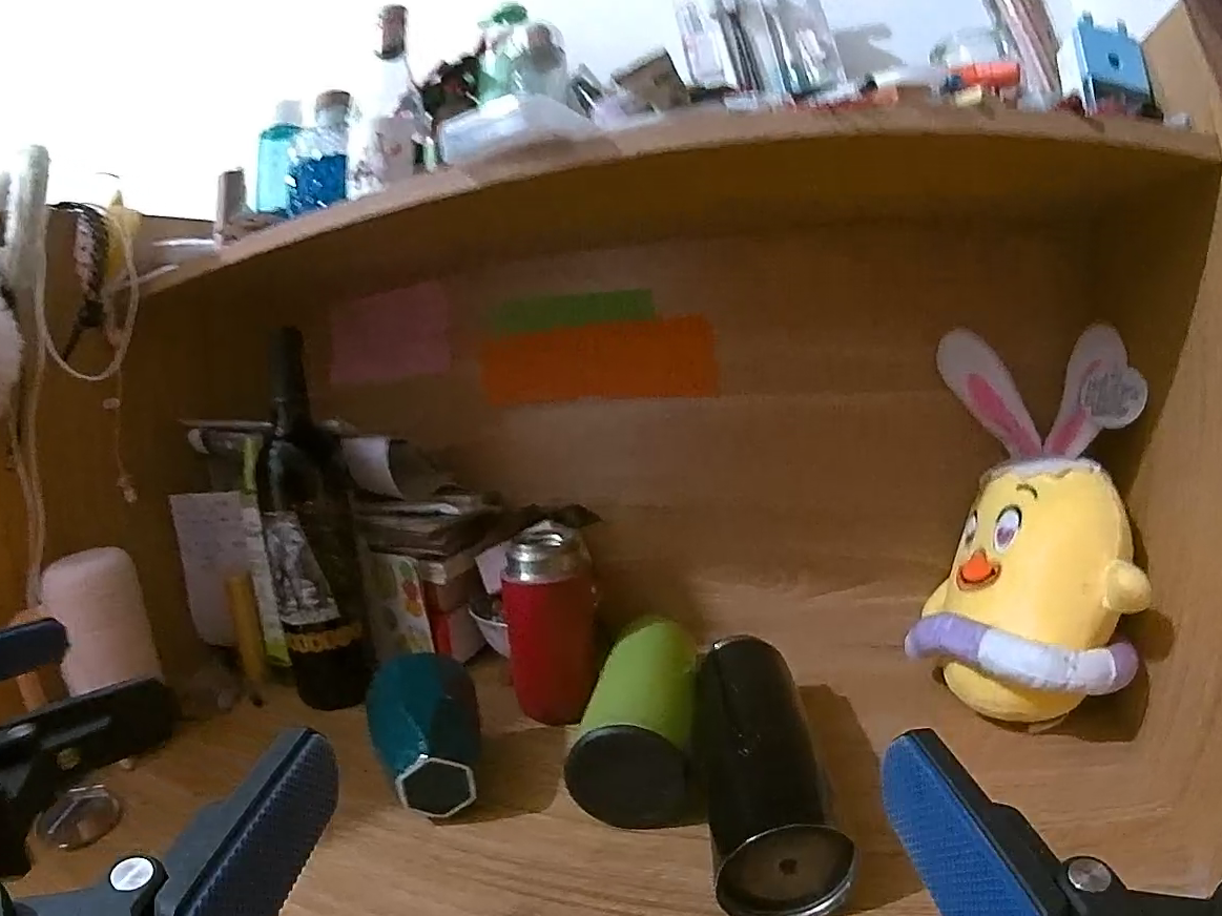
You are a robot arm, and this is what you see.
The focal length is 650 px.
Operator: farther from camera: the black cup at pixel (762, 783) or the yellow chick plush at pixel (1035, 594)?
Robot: the yellow chick plush
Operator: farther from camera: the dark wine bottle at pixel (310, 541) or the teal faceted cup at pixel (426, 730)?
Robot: the dark wine bottle
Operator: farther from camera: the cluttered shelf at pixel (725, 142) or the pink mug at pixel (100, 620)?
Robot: the pink mug
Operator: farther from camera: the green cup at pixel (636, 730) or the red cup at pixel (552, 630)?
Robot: the red cup
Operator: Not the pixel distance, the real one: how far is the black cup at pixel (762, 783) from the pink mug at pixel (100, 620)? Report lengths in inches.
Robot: about 17.5 in
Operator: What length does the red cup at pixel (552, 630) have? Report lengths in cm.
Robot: about 14.4 cm
